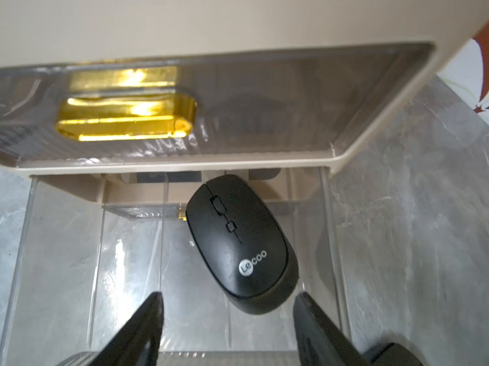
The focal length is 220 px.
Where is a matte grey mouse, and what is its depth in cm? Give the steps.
Location: (245, 248)
Opposite edges: (207, 265), (277, 223)
Apparent size = √((277 - 207)² + (265 - 223)²) = 82 px
True size ≈ 5.7 cm
Distance from the camera = focal length × true size / apparent size = 220 × 5.7 / 82 = 15.3 cm
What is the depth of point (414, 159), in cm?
28.2
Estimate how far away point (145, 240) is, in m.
0.27
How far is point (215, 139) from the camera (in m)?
0.11
